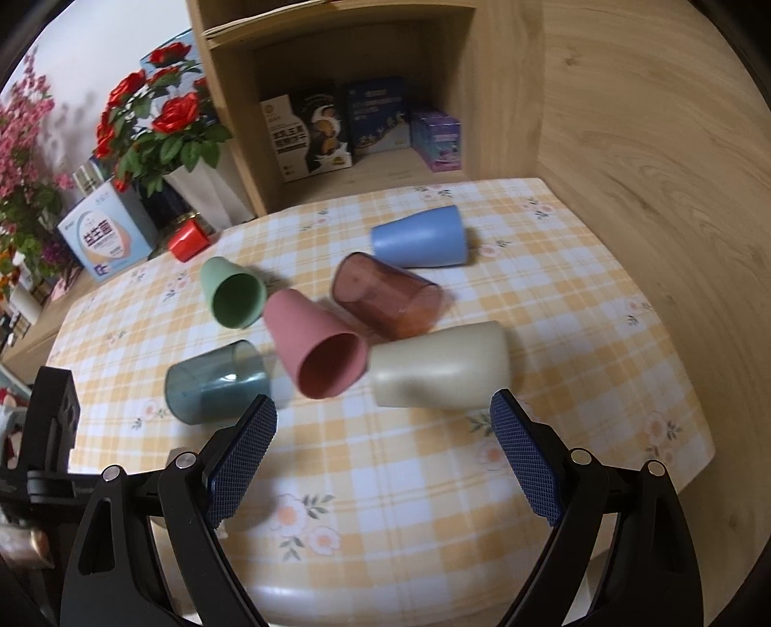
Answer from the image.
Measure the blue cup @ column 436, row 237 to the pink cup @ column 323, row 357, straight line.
roughly 6.8in
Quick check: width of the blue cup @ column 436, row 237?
Around 2.4in across.
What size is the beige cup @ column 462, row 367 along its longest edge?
4.0in, roughly.
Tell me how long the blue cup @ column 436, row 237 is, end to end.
around 4.0in
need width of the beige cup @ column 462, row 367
Close to 2.3in.
